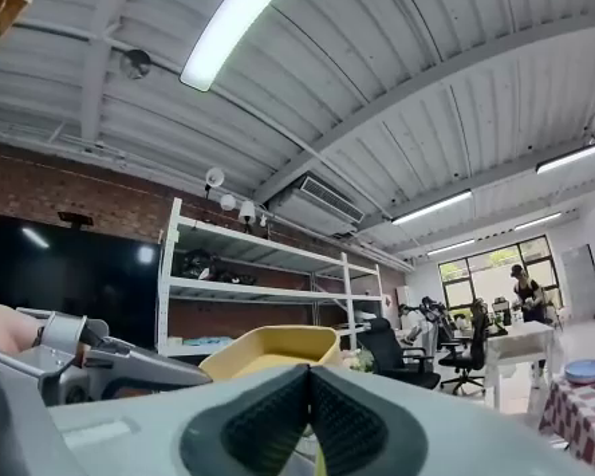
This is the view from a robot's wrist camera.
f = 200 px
depth from camera for the spot at pixel (170, 309)
1.67 metres
Report the depth value at the spot at pixel (347, 251).
4.30 metres
Which one is deeper in the image, the spot at pixel (199, 93) or the spot at pixel (272, 177)?
the spot at pixel (272, 177)
